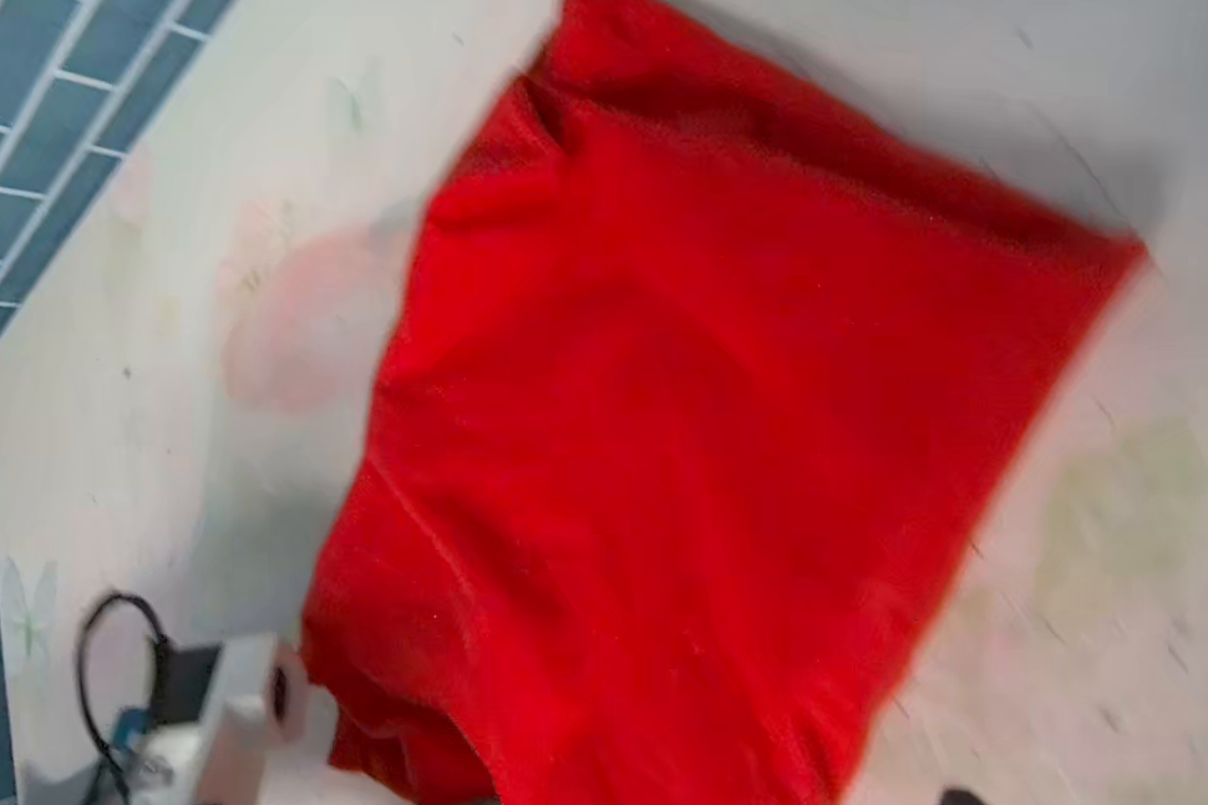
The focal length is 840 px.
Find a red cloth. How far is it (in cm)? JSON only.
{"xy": [675, 418], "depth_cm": 25.8}
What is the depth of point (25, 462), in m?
0.633
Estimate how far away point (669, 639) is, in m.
0.253
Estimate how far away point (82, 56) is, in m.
0.498
